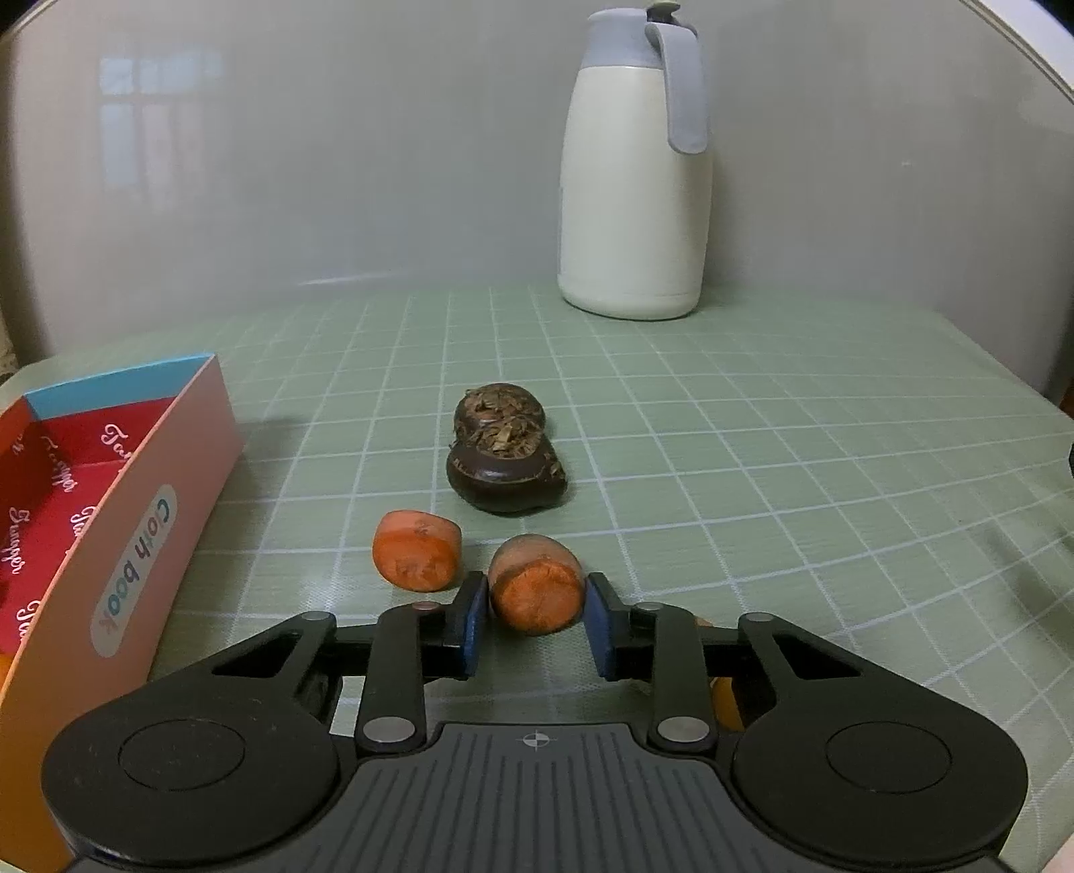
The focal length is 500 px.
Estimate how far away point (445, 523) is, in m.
0.170
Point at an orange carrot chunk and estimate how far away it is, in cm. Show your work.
Pixel: (415, 546)
Edges: (372, 540), (459, 561)
Apparent size = √((459 − 372)² + (561 − 540)²) = 89 px
Actual size ≈ 3.1 cm
Depth = focal length × actual size ÷ apparent size = 500 × 3.1 ÷ 89 = 17.4 cm
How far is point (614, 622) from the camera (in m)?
0.106
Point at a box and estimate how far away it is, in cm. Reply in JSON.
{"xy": [113, 559], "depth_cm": 12.2}
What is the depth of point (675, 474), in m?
0.236
